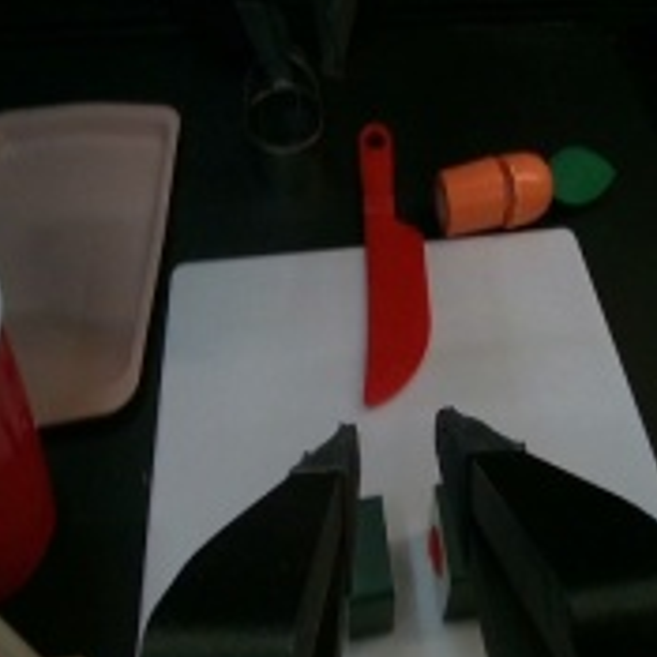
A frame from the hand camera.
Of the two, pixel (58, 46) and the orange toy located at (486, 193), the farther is pixel (58, 46).
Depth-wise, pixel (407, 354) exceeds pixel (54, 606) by 0.053 m.
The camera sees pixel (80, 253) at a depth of 0.394 m.
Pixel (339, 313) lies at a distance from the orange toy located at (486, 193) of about 0.111 m.
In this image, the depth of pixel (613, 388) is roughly 0.314 m.
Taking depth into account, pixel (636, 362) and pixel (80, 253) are 0.352 m apart.
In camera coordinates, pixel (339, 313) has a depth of 0.354 m.
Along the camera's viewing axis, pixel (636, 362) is 0.323 m out.
